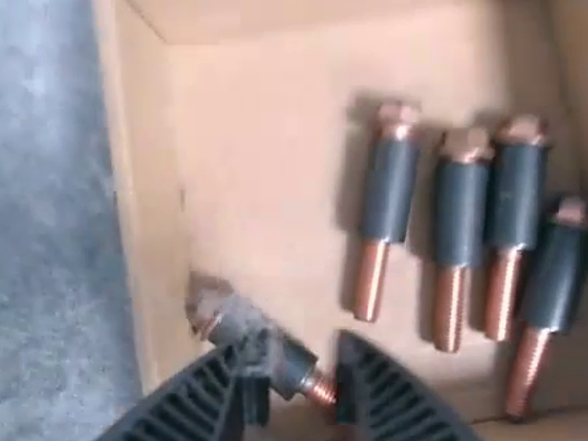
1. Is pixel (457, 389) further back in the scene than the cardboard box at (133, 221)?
Yes.
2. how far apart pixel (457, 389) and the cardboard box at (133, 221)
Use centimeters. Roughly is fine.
Somewhere around 12 cm.
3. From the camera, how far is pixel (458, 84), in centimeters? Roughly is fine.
It's about 21 cm away.
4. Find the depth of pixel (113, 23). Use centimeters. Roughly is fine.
Its depth is about 17 cm.
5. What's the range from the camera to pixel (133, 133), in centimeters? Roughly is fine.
Approximately 18 cm.
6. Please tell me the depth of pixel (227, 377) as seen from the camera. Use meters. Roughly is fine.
Roughly 0.11 m.
